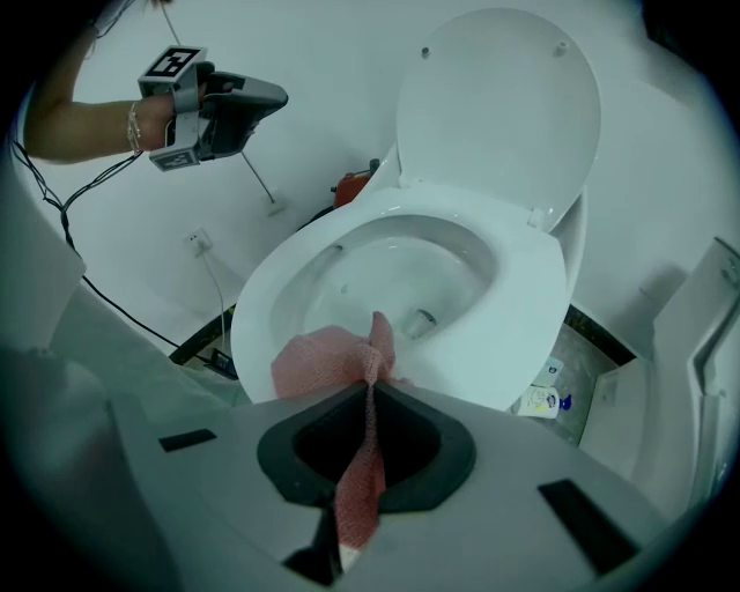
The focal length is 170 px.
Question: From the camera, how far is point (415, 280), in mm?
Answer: around 390 millimeters

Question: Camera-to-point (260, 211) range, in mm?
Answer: around 613 millimeters

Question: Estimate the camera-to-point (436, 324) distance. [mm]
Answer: around 427 millimeters

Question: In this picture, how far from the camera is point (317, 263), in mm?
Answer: around 333 millimeters

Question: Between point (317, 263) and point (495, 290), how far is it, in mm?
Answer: around 298 millimeters

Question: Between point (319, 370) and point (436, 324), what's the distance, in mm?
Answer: around 369 millimeters

